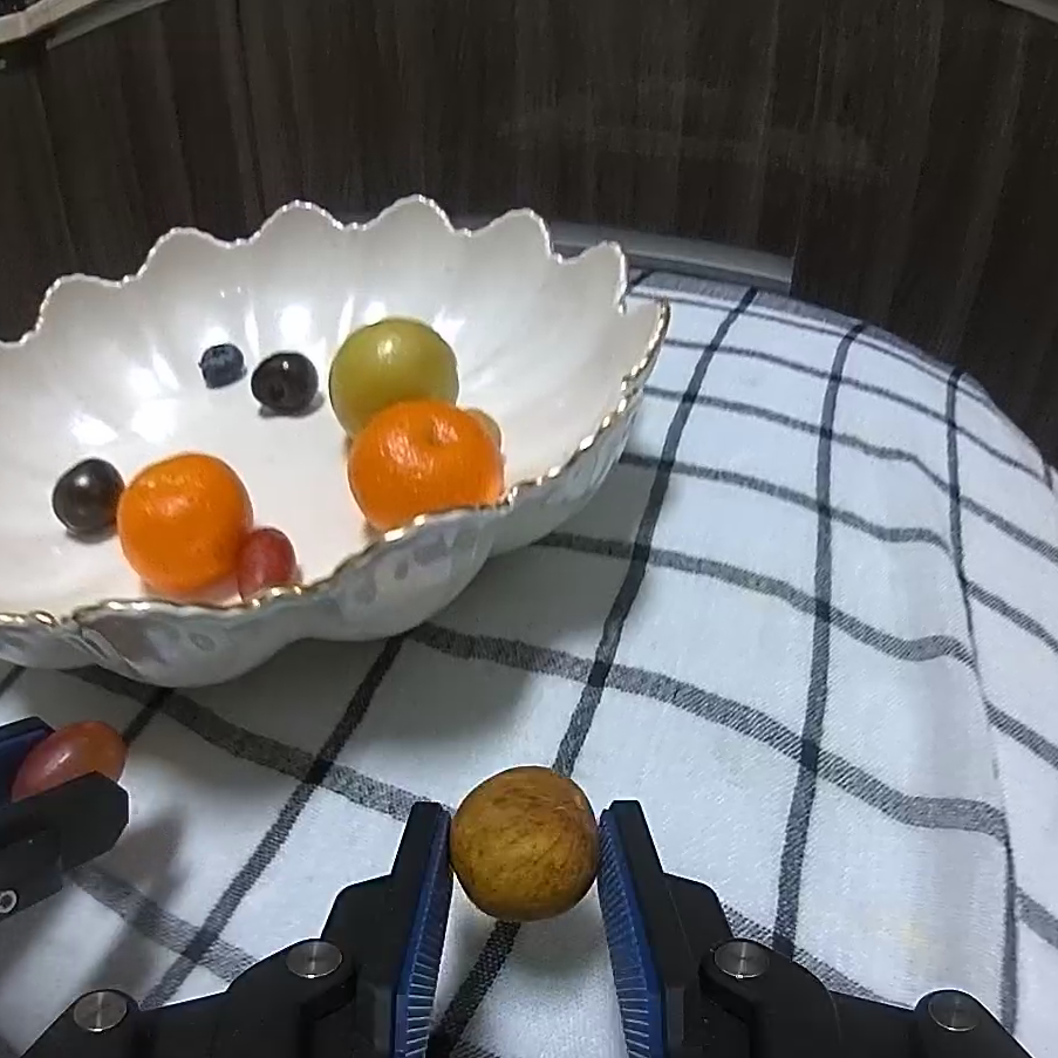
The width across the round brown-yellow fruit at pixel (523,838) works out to 23 mm.
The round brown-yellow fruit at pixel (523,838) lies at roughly 106 mm from the camera.
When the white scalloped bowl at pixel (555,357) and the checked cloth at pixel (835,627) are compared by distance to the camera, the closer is the checked cloth.
